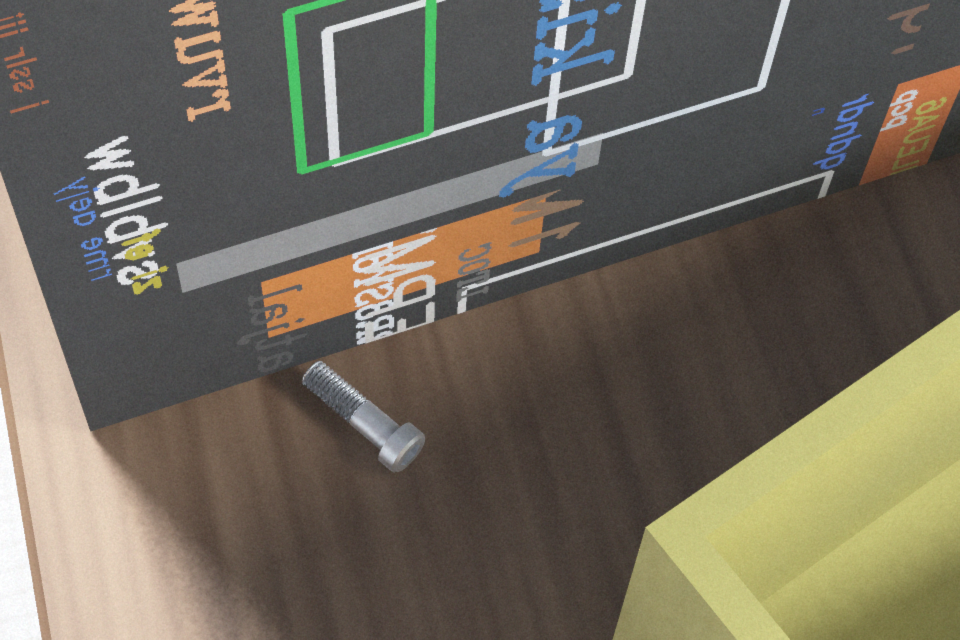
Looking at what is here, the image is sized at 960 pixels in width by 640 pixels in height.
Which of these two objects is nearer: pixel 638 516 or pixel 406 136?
pixel 406 136

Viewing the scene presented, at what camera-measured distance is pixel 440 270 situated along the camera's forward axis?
371 mm

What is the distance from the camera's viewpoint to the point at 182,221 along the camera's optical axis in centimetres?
32.3

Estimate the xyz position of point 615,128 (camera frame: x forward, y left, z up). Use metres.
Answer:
(0.349, -0.024, 0.034)

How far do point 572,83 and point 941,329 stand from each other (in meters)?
0.074

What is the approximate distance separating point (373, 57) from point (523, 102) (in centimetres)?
3.7

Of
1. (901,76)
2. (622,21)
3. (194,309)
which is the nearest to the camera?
(622,21)

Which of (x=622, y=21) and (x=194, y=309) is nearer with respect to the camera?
(x=622, y=21)

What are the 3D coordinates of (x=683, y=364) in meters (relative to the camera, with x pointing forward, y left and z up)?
(0.387, -0.040, -0.009)

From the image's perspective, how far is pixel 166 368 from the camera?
36.5 centimetres

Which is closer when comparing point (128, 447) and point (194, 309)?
point (194, 309)

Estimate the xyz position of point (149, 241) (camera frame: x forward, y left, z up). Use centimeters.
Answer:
(32.4, 5.4, 1.3)

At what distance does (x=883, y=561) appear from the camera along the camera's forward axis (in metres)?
0.366

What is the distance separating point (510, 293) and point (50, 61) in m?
0.137

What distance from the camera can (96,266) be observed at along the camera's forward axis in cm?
32.5

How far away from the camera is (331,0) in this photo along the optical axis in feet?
0.937

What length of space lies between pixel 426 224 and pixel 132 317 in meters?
0.055

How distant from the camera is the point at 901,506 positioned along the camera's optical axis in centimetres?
37.2

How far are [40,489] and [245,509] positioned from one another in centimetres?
3.9

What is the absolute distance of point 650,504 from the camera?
37.3cm

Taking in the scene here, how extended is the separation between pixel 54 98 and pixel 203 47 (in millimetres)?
22

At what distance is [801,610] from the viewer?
36.1 cm

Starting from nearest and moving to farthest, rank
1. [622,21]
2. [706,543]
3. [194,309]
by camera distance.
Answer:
[706,543]
[622,21]
[194,309]
